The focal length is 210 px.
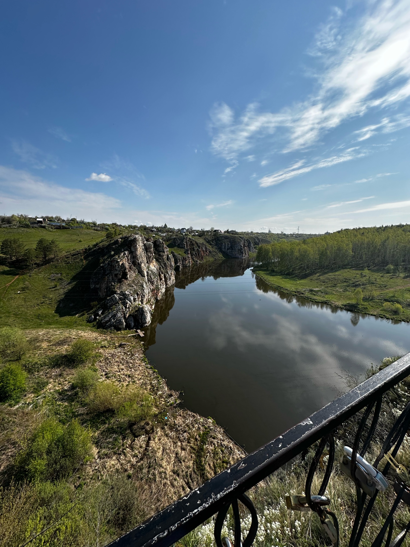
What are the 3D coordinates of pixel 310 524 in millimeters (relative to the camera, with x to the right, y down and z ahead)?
(1428, 3396, 2871)

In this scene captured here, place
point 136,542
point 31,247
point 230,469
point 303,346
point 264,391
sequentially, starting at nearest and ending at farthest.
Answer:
point 136,542
point 230,469
point 264,391
point 303,346
point 31,247

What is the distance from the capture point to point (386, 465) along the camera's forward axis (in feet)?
6.03

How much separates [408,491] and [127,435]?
15.7m

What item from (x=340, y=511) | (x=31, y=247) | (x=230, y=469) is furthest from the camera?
(x=31, y=247)

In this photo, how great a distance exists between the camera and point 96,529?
7.07 m

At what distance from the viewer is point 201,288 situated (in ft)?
198

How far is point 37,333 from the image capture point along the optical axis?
2519cm

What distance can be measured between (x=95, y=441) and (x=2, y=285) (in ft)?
117

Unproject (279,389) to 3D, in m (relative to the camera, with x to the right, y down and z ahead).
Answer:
(7.09, 11.02, 20.08)

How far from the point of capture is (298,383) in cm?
2111

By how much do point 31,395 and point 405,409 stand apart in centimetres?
2163

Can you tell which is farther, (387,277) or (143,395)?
(387,277)

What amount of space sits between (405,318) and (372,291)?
13.4 meters

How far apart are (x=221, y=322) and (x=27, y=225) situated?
76.6 meters

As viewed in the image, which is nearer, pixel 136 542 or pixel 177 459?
pixel 136 542

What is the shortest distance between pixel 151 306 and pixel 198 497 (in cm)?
4015

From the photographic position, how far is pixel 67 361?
2012 centimetres

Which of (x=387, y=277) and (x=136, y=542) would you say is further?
(x=387, y=277)

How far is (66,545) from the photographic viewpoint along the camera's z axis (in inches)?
256

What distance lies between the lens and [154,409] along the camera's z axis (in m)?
15.7

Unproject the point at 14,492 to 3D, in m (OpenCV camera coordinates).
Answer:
(-8.00, 9.19, 8.90)

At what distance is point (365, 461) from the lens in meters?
1.62
